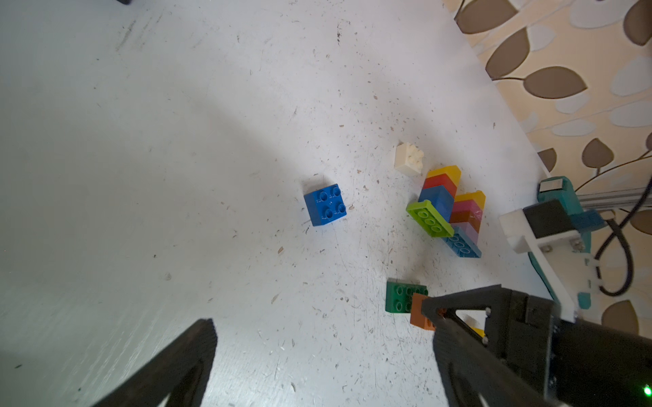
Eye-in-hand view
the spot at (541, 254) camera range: 7.9 inches
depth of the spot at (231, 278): 7.2 inches
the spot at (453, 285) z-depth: 13.4 inches
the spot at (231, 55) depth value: 8.2 inches
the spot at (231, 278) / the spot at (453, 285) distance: 12.4 inches
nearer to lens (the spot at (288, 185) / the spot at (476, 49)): the spot at (288, 185)
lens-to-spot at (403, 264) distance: 11.4 inches
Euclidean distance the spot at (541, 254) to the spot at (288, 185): 9.3 inches
